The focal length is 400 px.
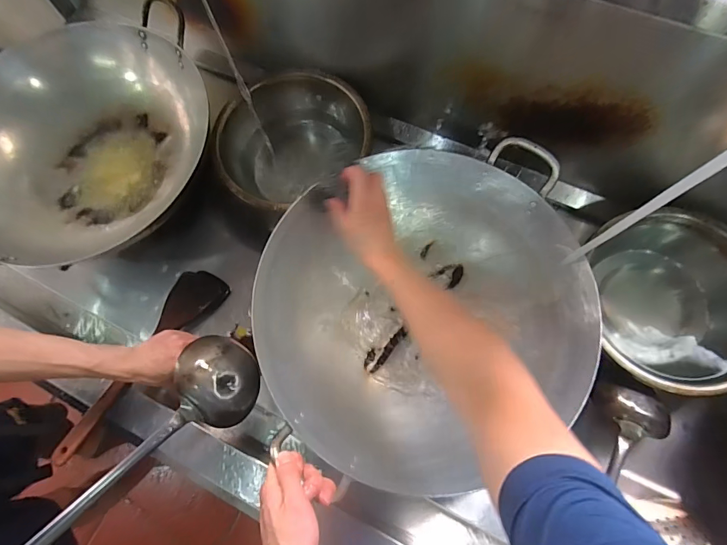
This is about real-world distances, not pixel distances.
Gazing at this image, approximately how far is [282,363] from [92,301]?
50.0cm

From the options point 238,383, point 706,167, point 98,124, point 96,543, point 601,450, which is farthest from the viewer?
point 96,543

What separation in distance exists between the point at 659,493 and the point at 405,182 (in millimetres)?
636

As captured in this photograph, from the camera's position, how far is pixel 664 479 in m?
0.65

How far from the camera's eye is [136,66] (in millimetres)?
757

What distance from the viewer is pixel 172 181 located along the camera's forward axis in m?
0.80

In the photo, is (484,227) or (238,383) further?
(484,227)

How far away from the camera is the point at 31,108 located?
0.74m

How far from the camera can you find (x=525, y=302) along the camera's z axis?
0.67 m

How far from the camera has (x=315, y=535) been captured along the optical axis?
0.41 meters

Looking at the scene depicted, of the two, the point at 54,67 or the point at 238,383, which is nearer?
the point at 238,383

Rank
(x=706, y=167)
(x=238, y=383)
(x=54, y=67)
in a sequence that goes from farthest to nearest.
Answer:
(x=54, y=67) → (x=238, y=383) → (x=706, y=167)

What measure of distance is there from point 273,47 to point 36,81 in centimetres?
45.0

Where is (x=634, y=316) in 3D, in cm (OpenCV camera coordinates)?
(57.6, 9.4, 85.6)

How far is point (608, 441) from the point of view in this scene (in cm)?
61.0

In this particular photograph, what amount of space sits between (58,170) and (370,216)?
66.1 cm

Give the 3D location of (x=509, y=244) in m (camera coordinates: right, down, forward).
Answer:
(0.246, -0.048, 0.680)

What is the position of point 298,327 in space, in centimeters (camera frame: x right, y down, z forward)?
(-10.2, 8.6, 62.5)

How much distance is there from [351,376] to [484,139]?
474 mm

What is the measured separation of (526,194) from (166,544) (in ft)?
5.12

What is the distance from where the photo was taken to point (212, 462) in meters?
0.65

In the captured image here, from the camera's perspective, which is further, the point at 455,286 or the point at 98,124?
the point at 98,124

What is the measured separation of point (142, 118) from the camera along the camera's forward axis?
0.84 metres
